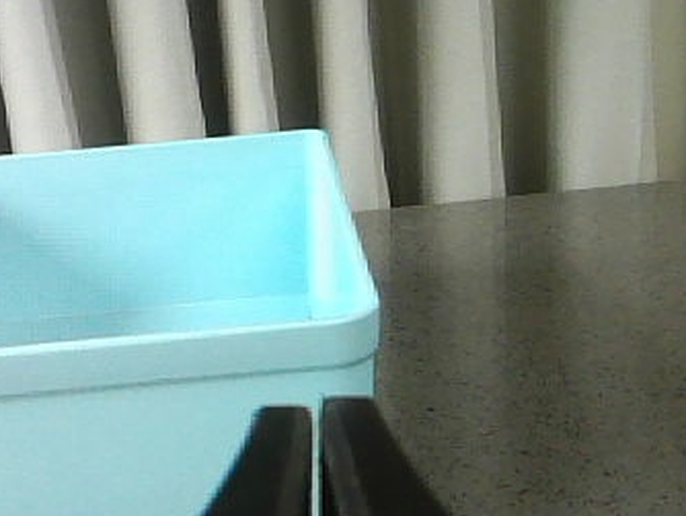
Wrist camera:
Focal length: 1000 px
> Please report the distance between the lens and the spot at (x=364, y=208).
around 78.5 cm
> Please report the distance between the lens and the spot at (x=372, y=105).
around 75.6 cm
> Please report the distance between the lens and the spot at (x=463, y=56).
around 74.3 cm
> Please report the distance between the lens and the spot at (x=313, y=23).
around 74.9 cm
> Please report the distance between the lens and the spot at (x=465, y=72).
around 74.8 cm
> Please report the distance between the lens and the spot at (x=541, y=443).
around 42.1 cm
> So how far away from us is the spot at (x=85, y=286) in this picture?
around 60.2 cm
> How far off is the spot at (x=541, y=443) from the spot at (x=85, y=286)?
around 30.3 cm
